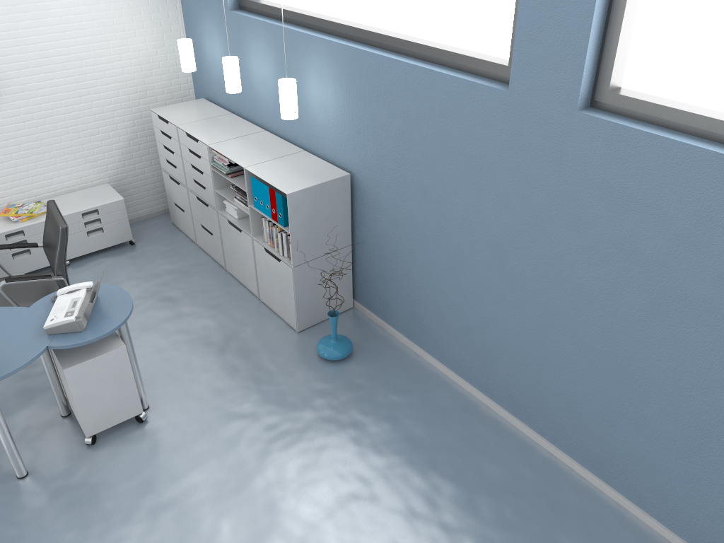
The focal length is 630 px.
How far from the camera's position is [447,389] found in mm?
4190

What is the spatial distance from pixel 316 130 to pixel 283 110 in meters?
0.40

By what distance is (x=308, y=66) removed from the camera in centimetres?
440

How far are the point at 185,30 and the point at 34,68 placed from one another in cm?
136

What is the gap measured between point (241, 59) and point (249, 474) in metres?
3.30

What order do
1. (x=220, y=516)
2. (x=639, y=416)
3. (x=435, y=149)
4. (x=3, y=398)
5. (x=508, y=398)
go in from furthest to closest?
(x=3, y=398)
(x=508, y=398)
(x=435, y=149)
(x=220, y=516)
(x=639, y=416)

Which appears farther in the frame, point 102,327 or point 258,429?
point 258,429

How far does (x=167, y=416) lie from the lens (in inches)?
158

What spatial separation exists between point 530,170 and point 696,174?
2.70ft

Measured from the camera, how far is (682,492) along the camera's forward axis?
3.07m

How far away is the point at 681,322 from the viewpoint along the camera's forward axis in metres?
2.77

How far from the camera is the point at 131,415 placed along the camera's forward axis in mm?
3886

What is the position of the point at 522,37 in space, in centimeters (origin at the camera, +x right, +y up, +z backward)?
(75, 109, -292)

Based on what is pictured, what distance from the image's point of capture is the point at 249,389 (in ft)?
13.8

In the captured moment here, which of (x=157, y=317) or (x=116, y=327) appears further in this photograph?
(x=157, y=317)

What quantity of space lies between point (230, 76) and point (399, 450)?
3.00m

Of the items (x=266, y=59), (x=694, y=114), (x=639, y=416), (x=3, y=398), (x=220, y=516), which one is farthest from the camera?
(x=266, y=59)

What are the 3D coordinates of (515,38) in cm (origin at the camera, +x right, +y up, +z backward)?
(72, 110, -296)

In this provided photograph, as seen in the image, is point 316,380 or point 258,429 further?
point 316,380

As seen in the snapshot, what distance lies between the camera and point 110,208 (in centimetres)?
559

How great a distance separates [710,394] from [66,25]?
532cm

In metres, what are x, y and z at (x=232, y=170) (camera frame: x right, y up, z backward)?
(-0.99, 0.78, -4.79)

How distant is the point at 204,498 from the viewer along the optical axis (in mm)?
3470
